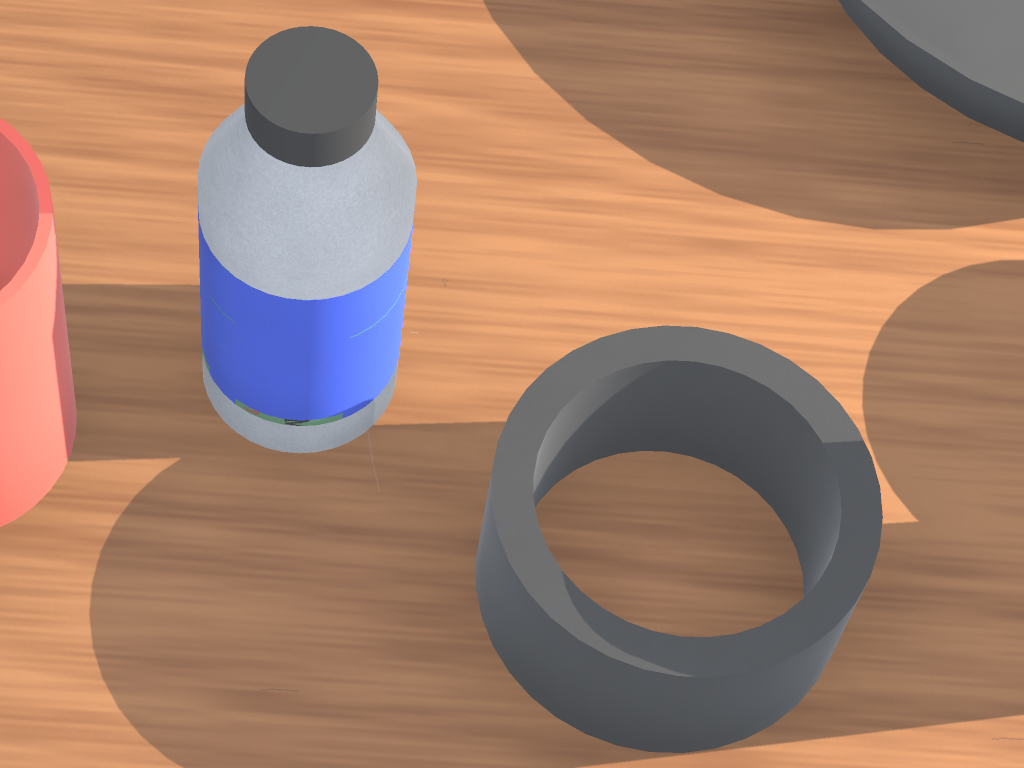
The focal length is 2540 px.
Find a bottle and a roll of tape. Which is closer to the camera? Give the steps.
Bottle: at (304, 246), depth ≈ 58.8 cm
Roll of tape: at (723, 427), depth ≈ 66.2 cm
Depths: 58.8 < 66.2
Closer to the camera: bottle
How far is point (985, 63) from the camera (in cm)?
75.1
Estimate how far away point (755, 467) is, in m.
0.668
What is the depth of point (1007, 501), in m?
0.682
